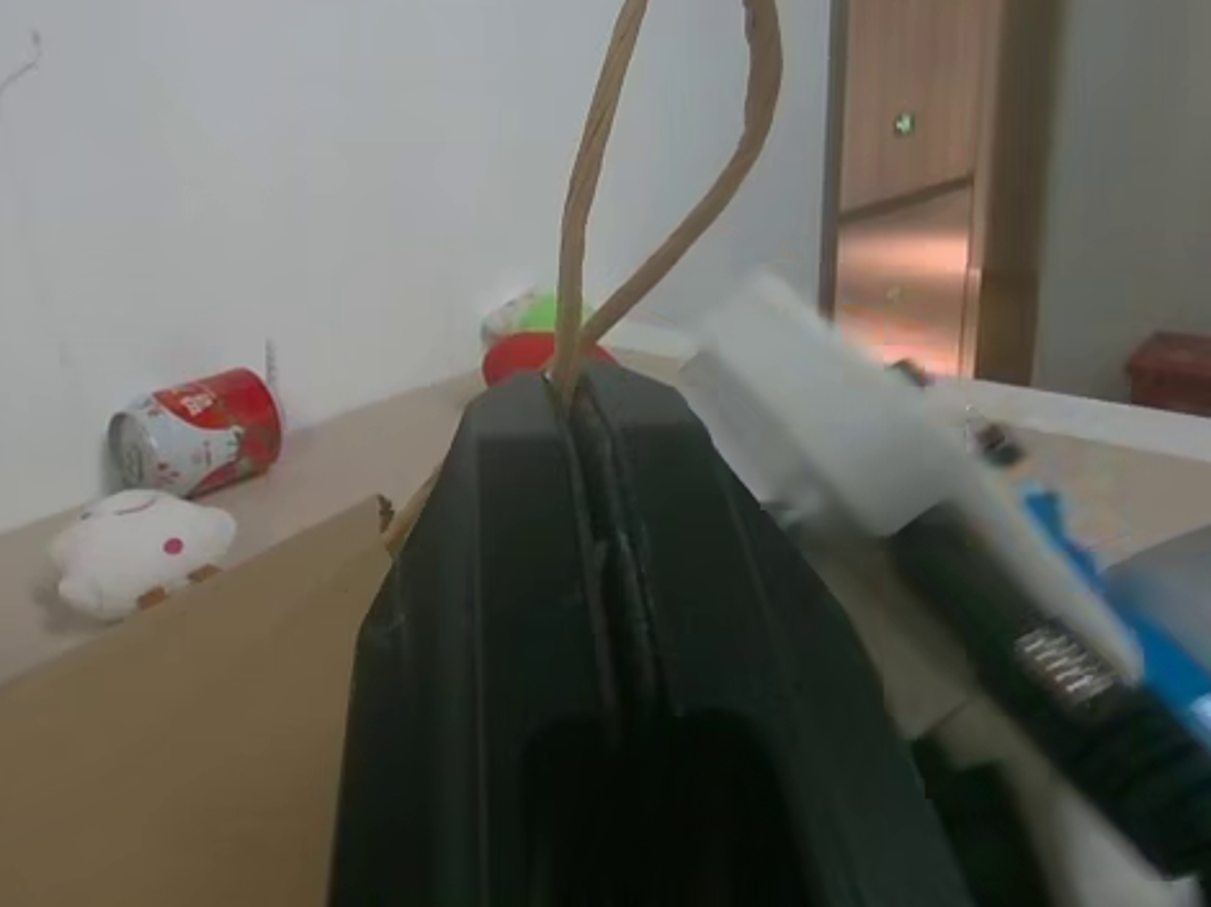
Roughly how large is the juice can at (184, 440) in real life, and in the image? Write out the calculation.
True size ≈ 10.0 cm
Endpoints: (115, 461), (278, 413)
Apparent size = √((278 - 115)² + (461 - 413)²) = 170 px
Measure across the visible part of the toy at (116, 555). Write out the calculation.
True size ≈ 7.7 cm
Endpoints: (59, 582), (219, 510)
Apparent size = √((219 - 59)² + (582 - 510)²) = 175 px
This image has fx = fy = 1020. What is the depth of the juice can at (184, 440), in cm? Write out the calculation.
Distance = focal length · true size / apparent size = 1020 · 10.0 / 170 = 60.0 cm
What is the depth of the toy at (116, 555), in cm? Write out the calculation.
Distance = focal length · true size / apparent size = 1020 · 7.7 / 175 = 44.9 cm
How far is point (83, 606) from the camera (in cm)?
45.8
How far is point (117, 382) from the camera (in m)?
0.616
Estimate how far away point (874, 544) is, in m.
0.100
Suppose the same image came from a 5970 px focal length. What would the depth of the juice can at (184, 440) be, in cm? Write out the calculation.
Distance = focal length · true size / apparent size = 5970 · 10.0 / 170 = 351.2 cm
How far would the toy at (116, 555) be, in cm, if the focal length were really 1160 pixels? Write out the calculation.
Distance = focal length · true size / apparent size = 1160 · 7.7 / 175 = 51.0 cm
